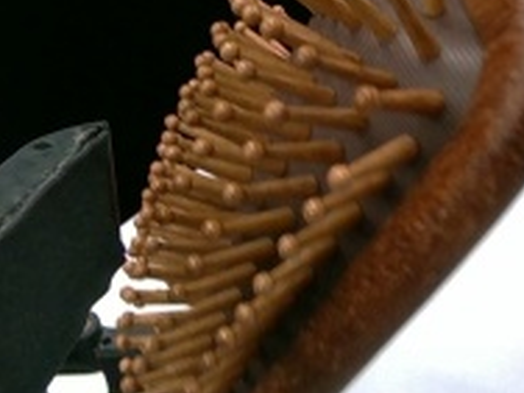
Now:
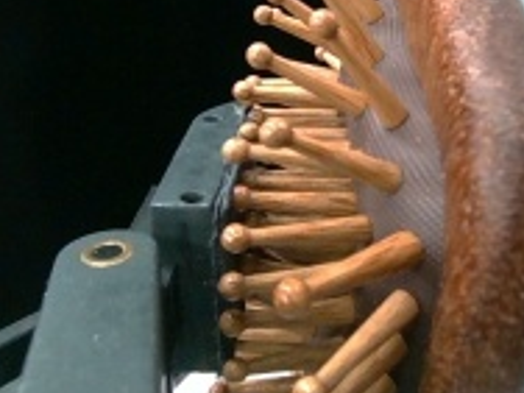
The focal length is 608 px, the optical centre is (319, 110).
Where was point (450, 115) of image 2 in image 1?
moved
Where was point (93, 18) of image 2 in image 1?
out of view
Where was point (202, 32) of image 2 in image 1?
out of view
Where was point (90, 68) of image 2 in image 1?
out of view
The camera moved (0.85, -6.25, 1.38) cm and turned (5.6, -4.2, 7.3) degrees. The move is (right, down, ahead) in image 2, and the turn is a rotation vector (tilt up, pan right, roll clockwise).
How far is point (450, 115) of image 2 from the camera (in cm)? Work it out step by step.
Same point in image 1: it moved, so can't triangulate
Depth ≈ 6.9 cm
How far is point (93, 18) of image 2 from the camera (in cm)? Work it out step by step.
Same point in image 1: out of view, so can't triangulate
Depth ≈ 121.7 cm
